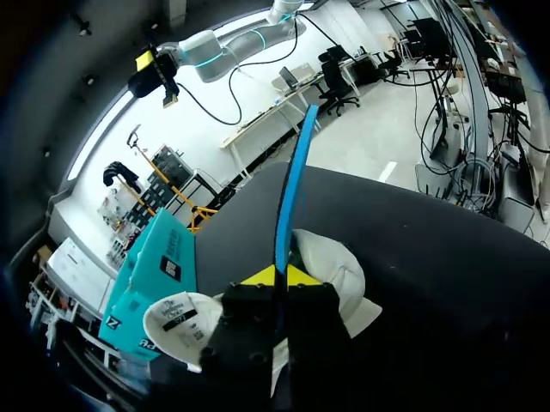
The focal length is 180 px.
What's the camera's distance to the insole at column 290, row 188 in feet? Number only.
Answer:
0.3
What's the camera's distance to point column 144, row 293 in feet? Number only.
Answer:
0.7
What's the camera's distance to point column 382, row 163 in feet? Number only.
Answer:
4.6
